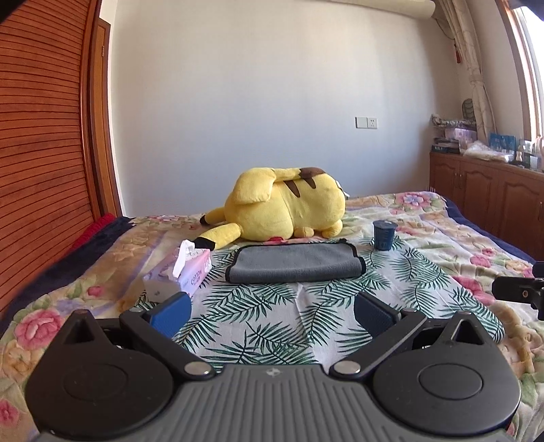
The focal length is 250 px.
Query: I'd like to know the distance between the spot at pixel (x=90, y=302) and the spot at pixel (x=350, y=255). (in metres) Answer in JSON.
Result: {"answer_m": 0.62}
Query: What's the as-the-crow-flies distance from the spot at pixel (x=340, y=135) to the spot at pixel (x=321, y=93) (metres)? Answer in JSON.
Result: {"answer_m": 0.34}
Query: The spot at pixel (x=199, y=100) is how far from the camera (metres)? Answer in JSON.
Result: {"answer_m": 1.56}
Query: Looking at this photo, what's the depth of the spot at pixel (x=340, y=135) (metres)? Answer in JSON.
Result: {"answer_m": 1.69}
